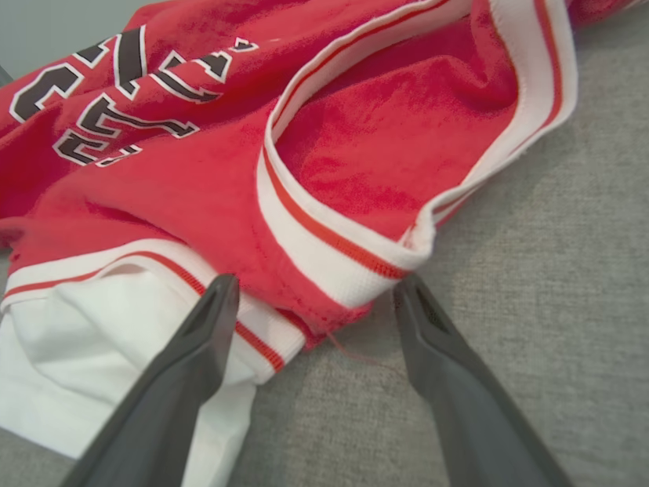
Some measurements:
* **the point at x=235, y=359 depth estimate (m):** 0.100
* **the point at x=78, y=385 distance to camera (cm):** 12.0
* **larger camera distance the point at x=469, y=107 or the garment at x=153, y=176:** garment at x=153, y=176
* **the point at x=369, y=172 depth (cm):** 14.3
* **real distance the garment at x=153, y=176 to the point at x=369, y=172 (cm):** 9.8
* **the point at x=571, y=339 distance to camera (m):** 0.094
